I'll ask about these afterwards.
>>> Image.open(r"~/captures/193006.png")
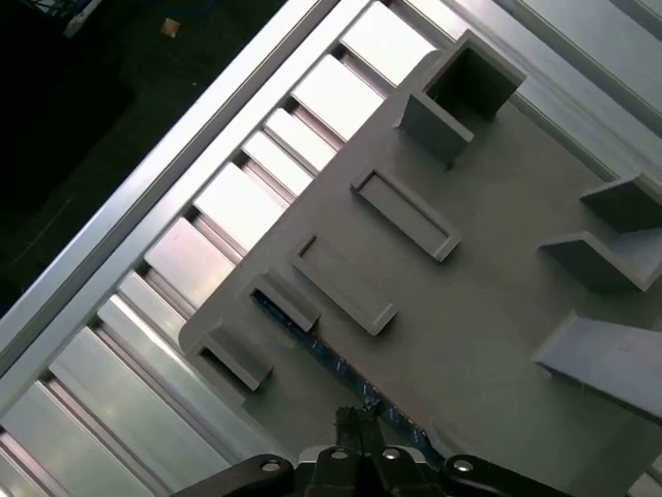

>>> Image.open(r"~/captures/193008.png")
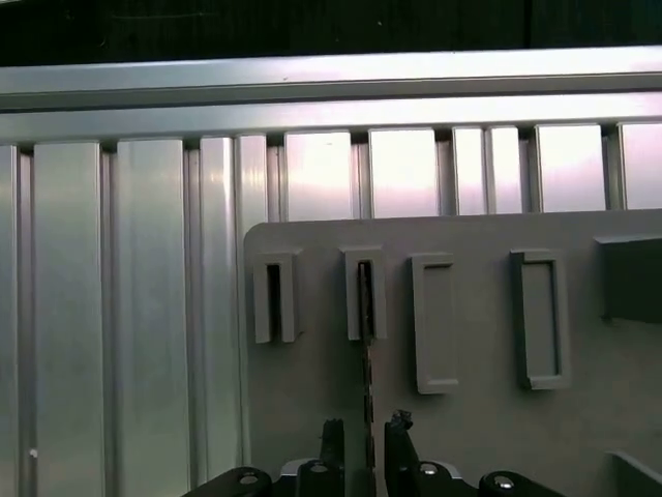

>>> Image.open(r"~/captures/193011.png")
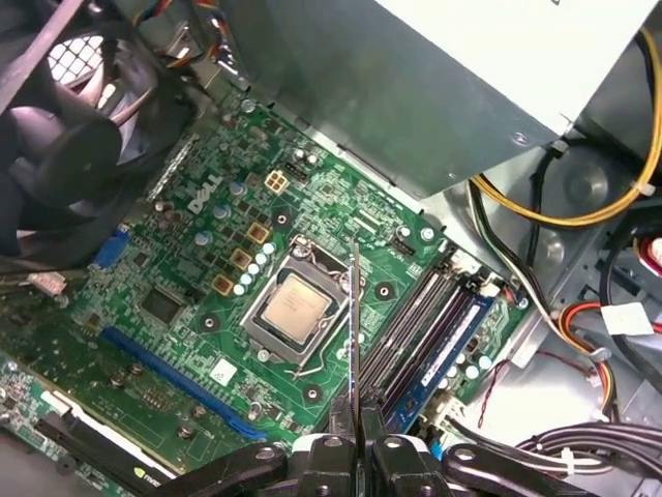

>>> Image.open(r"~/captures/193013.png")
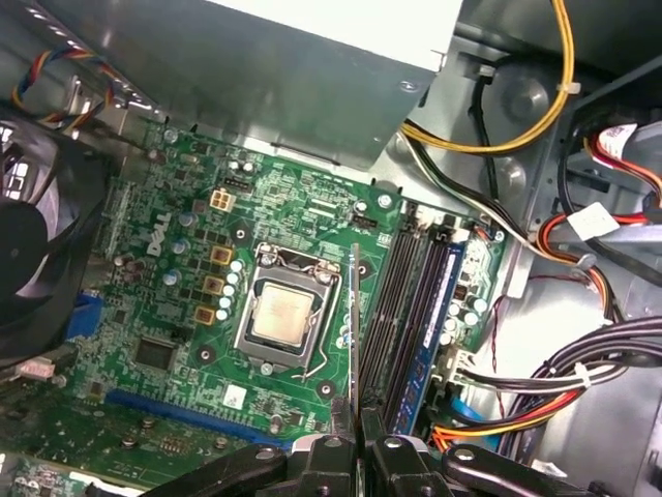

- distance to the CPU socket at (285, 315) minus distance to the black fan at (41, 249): 3.2 in
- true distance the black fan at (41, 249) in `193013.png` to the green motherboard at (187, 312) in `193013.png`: 3.8 in
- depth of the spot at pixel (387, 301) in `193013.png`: 9.5 in
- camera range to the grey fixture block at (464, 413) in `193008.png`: 6.8 in
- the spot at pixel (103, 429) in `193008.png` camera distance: 7.4 in
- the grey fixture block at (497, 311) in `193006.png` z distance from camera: 8.0 in
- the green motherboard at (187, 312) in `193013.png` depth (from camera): 9.6 in
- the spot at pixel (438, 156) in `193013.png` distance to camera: 10.1 in
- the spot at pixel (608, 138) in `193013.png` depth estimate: 7.6 in
